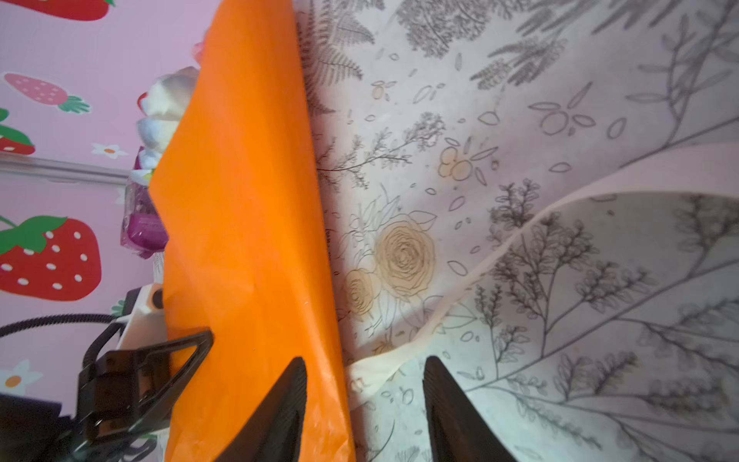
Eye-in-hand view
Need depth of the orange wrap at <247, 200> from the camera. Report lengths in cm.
19.3 centimeters
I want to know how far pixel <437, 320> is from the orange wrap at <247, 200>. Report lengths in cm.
15.2 centimeters
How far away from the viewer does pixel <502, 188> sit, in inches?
4.3 inches
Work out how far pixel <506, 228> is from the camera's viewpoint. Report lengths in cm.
10.7 centimeters
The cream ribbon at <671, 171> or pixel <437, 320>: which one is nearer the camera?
the cream ribbon at <671, 171>
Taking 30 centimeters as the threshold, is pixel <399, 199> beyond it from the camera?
no
